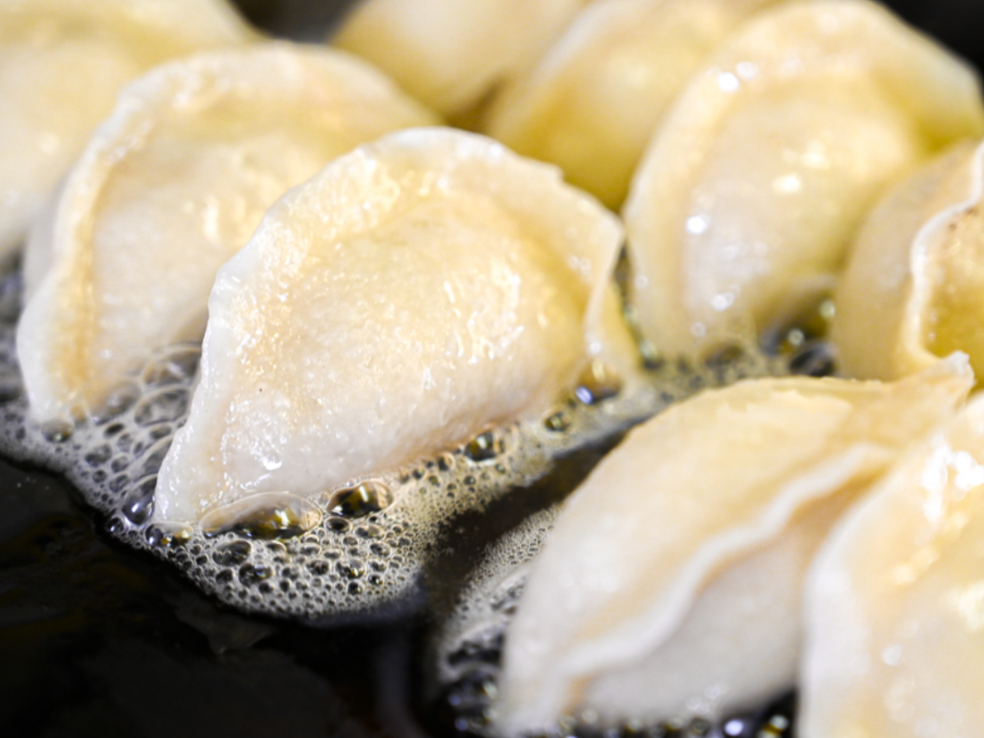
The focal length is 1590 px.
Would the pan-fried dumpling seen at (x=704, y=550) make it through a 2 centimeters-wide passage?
Nope

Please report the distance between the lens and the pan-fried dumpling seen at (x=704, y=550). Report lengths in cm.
19.8 centimeters

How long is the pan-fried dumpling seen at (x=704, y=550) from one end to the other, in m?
0.077 meters

